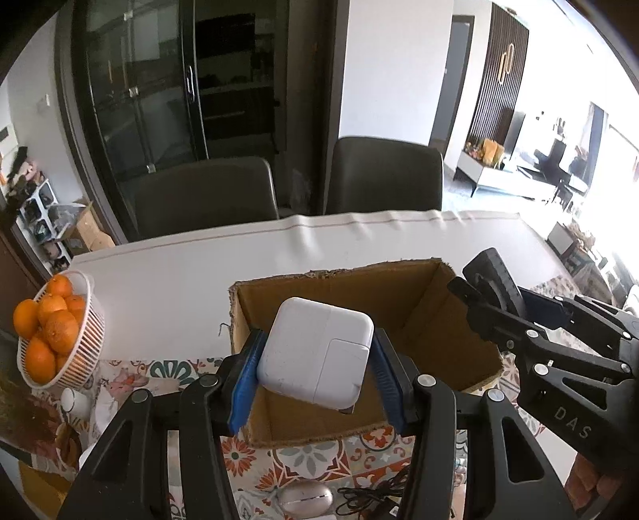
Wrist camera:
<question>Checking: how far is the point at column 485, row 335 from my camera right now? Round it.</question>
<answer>It's 11 cm away.</answer>
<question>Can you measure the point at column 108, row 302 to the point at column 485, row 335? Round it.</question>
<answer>Best guess: 57 cm.</answer>
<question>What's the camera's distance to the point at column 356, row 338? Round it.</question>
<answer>I'd say 10 cm.</answer>
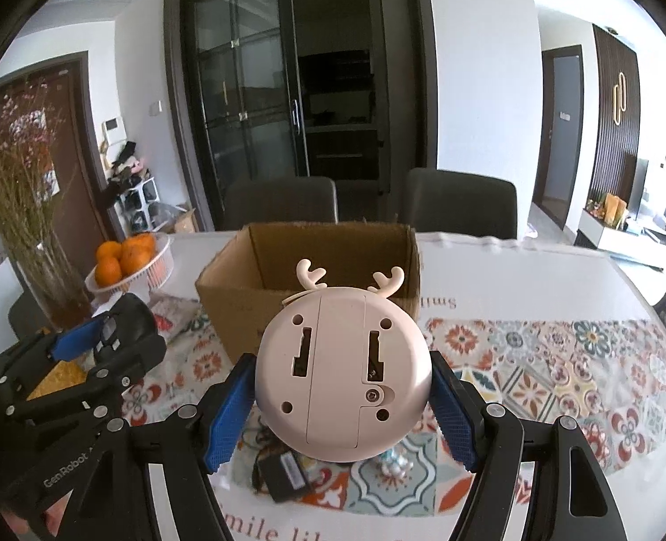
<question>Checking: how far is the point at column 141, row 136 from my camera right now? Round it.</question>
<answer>It's 144 cm away.</answer>
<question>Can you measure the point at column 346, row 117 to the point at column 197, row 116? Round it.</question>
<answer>Best guess: 212 cm.</answer>
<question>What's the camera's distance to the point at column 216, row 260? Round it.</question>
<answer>I'd say 31 cm.</answer>
